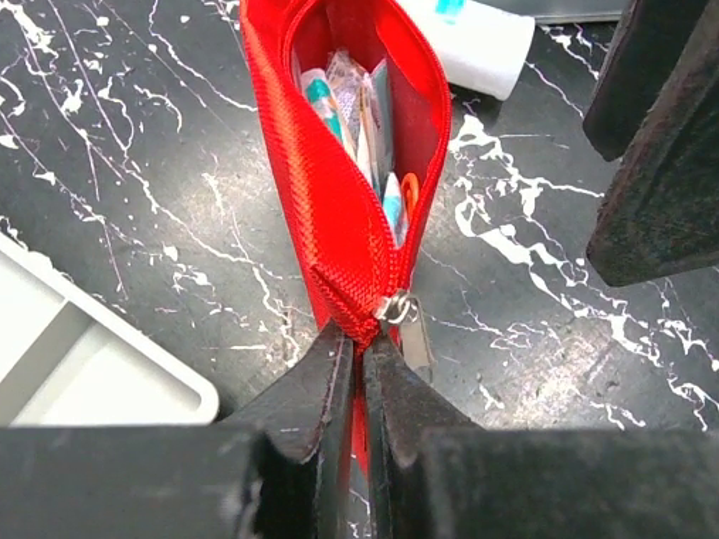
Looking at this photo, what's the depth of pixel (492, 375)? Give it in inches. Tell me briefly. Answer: 11.3 inches.
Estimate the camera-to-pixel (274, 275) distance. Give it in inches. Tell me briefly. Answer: Maybe 11.7 inches.
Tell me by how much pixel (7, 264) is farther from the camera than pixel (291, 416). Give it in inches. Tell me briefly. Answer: Pixel (7, 264) is 8.2 inches farther back.
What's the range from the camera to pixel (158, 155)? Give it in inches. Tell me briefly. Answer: 12.2 inches, roughly.
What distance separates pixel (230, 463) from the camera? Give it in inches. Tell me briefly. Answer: Approximately 1.3 inches.
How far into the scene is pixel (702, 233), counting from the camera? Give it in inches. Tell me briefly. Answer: I'd say 4.1 inches.
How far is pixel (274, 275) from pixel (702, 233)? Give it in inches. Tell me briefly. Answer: Around 8.7 inches, point to point.
